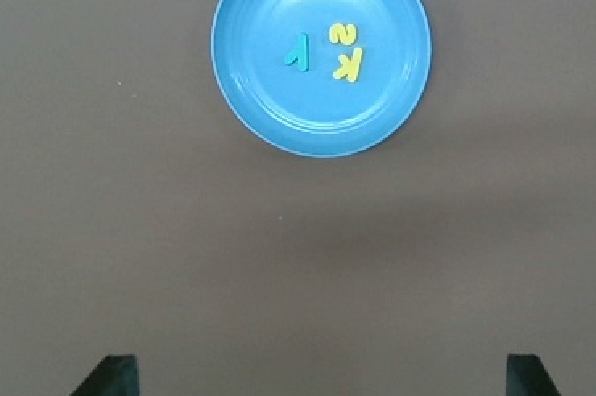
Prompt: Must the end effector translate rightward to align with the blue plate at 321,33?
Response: no

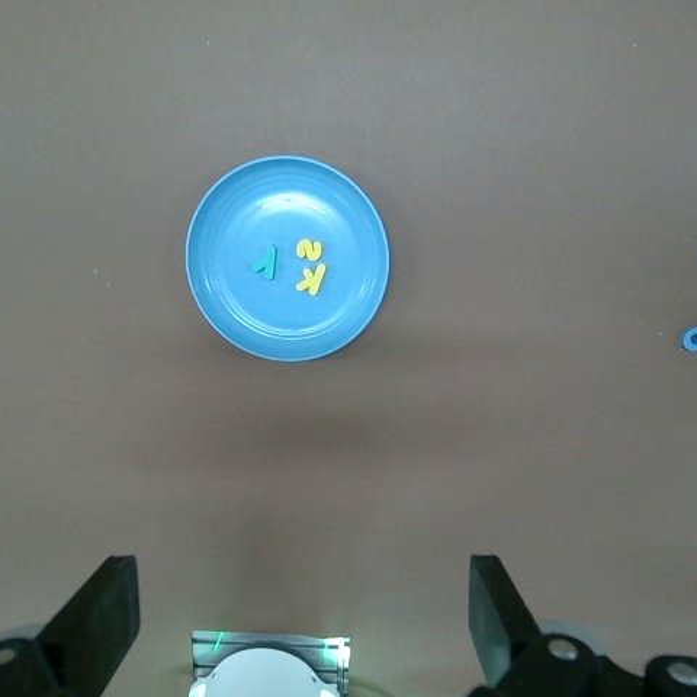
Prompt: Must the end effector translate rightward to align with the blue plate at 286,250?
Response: no

